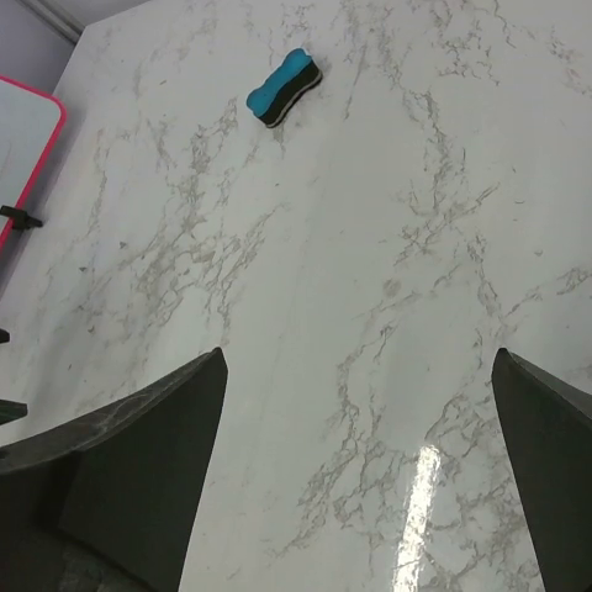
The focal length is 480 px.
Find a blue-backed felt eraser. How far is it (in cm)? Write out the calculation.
Pixel: (297, 74)
Edges: (257, 116), (311, 61)
Size in pixels = √((311 - 257)² + (116 - 61)²) = 77 px
True size ≈ 6.9 cm
Depth = focal length · true size / size in pixels = 480 · 6.9 / 77 = 43.0 cm
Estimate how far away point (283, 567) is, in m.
0.295
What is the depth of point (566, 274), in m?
0.277
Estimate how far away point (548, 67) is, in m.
0.333
